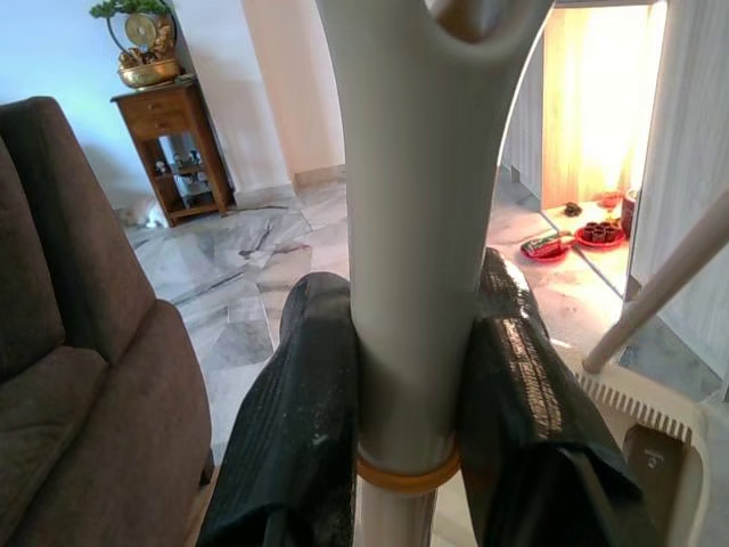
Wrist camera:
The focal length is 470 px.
Operator: 0.095 m: is the point at (416, 304) farther than that from the camera? Answer in JSON.
Robot: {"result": false}
Operator: Checking: how far is the point at (111, 228) from my camera right now in m? Answer in JSON.
Robot: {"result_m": 0.835}
Operator: Find which of the point at (125, 366) and the point at (401, 267) lies farther from the camera. Answer in JSON.
Robot: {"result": "point at (125, 366)"}
Operator: Which is closer: the point at (468, 226), the point at (704, 186)? Answer in JSON.
Robot: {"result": "point at (468, 226)"}
Operator: Range to the point at (445, 360) in m? Answer in JSON.
Robot: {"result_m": 0.075}
Operator: What distance is there between the point at (704, 186) and the point at (468, 226) in m? Answer in JSON.
Robot: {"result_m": 1.089}
